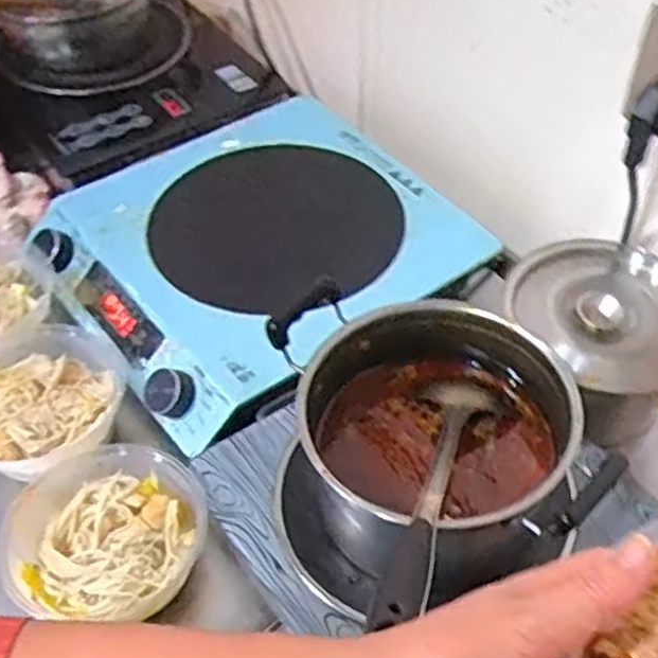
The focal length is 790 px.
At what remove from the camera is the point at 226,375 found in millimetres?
672

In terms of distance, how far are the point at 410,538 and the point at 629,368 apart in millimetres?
318

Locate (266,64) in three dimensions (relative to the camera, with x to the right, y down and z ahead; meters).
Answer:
(-0.071, -0.310, 0.995)

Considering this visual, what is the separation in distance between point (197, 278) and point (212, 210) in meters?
0.076

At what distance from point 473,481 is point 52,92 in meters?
0.700

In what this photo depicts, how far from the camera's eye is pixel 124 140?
89.4 centimetres

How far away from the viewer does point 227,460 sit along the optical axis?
625 millimetres

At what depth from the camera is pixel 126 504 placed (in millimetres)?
613

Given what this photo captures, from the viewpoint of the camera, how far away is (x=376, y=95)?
0.972 meters

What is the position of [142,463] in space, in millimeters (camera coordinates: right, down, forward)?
(-147, 108, 636)

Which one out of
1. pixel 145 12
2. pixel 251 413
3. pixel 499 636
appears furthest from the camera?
pixel 145 12

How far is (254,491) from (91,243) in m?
0.320

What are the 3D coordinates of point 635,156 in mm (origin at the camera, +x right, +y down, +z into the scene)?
(230, -129, 593)

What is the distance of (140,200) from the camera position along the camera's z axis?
2.664 ft

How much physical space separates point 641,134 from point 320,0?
498 millimetres

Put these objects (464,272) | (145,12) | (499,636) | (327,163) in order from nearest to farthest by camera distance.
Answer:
1. (499,636)
2. (464,272)
3. (327,163)
4. (145,12)

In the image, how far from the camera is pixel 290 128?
2.909 feet

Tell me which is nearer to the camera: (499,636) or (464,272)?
(499,636)

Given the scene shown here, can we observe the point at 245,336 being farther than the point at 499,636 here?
Yes

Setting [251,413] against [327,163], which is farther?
[327,163]

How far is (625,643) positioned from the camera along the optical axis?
292 millimetres

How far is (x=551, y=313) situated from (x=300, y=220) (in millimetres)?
282

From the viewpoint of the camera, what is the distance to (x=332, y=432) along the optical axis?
572 millimetres
